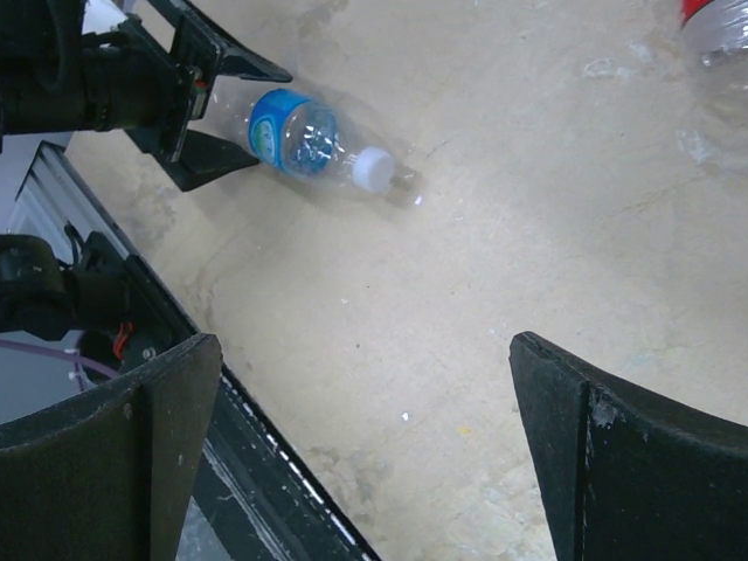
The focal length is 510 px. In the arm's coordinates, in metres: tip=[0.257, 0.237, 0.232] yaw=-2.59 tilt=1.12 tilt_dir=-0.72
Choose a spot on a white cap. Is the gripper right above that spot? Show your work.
White cap: at (375, 163)
Spot straight below the gripper: (539, 350)
Gap right in the picture ≈ -0.111 m
Gap up in the picture ≈ 0.144 m
Picture right, in the arm's axes = (cos(yaw), sin(yaw)) = (cos(-2.59), sin(-2.59)) = (-0.852, -0.524)
Picture up, in the arm's axes = (-sin(yaw), cos(yaw)) = (0.524, -0.852)
Move = gap right × picture right + gap up × picture up = -0.111 × (-0.852, -0.524) + 0.144 × (0.524, -0.852) = (0.170, -0.065) m
Target = tip + move = (0.257, 0.237) + (0.170, -0.065) = (0.427, 0.172) m
Length of the move = √(0.170² + (-0.065)²) = 0.182 m
Lined up (within 0.02 m)? 0.182 ≥ 0.02, so no
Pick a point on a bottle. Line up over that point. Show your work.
Bottle: at (285, 127)
Spot straight below the gripper: (539, 350)
Gap right in the picture ≈ -0.171 m
Gap up in the picture ≈ 0.174 m
Picture right, in the arm's axes = (cos(yaw), sin(yaw)) = (cos(-2.59), sin(-2.59)) = (-0.852, -0.524)
Picture up, in the arm's axes = (-sin(yaw), cos(yaw)) = (0.524, -0.852)
Move = gap right × picture right + gap up × picture up = -0.171 × (-0.852, -0.524) + 0.174 × (0.524, -0.852) = (0.237, -0.059) m
Target = tip + move = (0.257, 0.237) + (0.237, -0.059) = (0.494, 0.178) m
Length of the move = √(0.237² + (-0.059)²) = 0.244 m
Lined up already (within 0.02 m)? 0.244 ≥ 0.02, so no
